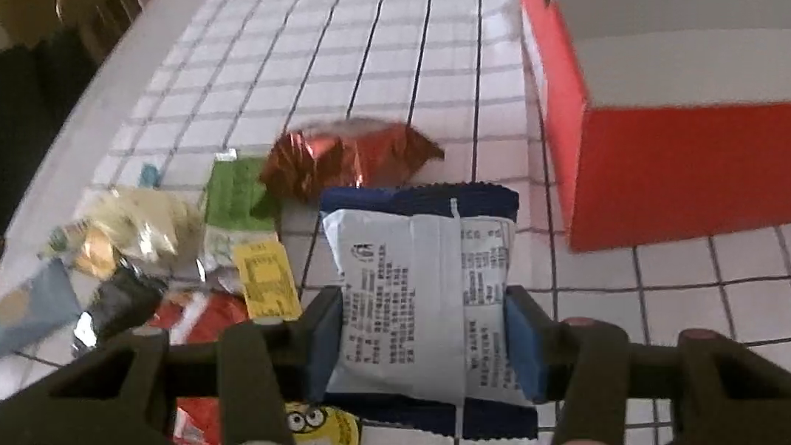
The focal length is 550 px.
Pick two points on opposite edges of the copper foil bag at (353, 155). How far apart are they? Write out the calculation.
Actual span ≈ 10.4 cm
Edge pixels: (259, 178), (429, 137)
Span in pixels = √((429 − 259)² + (178 − 137)²) = 175 px
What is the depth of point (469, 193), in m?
0.16
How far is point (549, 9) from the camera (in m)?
0.27
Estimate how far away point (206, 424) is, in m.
0.23
